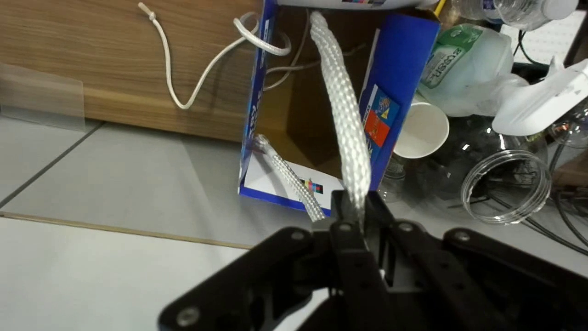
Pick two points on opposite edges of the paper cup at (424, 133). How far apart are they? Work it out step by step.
True size: about 8.7 cm
Edge pixels: (414, 159), (435, 106)
Size in pixels = sqrt((435 - 414)^2 + (159 - 106)^2) = 57 px
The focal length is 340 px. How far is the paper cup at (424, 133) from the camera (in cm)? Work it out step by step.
Depth = focal length * true size / size in pixels = 340 * 8.7 / 57 = 51.9 cm
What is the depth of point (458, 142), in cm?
53.3
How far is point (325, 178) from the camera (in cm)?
45.3
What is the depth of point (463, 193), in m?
0.500
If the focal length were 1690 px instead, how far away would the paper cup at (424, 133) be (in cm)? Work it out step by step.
Depth = focal length * true size / size in pixels = 1690 * 8.7 / 57 = 257.9 cm
